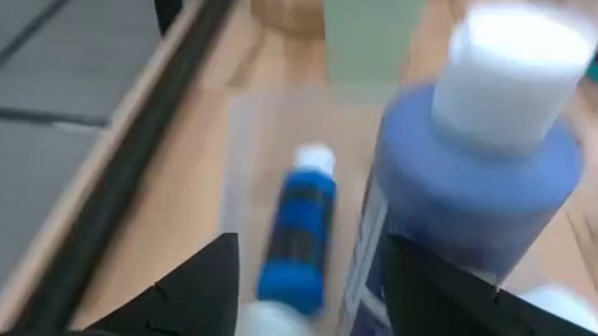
> Left of the end effector or right of it, where's the tall blue bottle at 476,201? Tell me briefly.
From what I can see, right.
> how much left or right till im lined up with the small blue bottle at 300,234
Tell me briefly.
About 2 mm left, I think.
> Please estimate how far the small blue bottle at 300,234 lies ahead of the gripper tips along its pointing axis. Answer in a sentence.
The small blue bottle at 300,234 is 92 mm ahead.
